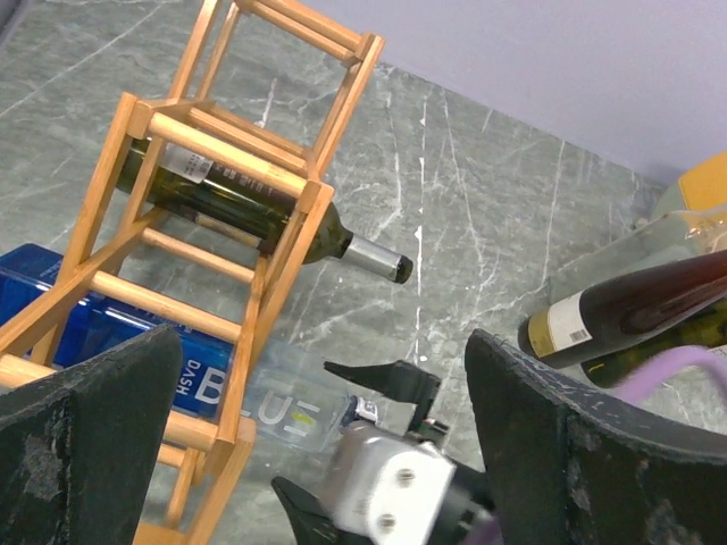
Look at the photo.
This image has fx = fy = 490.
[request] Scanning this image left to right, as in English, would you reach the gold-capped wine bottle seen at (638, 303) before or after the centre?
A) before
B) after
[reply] B)
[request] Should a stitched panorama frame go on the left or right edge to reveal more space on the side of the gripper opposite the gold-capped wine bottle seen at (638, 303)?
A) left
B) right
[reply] A)
